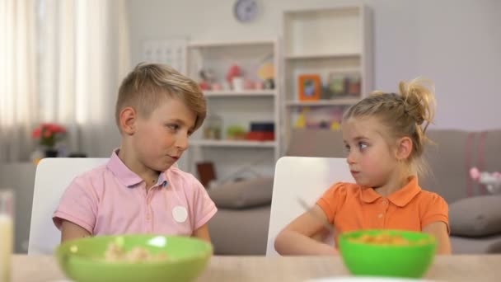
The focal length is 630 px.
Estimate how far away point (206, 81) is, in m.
5.297
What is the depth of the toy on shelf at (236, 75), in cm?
525.4
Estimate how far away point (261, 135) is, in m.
5.070
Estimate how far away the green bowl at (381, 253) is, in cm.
72.2
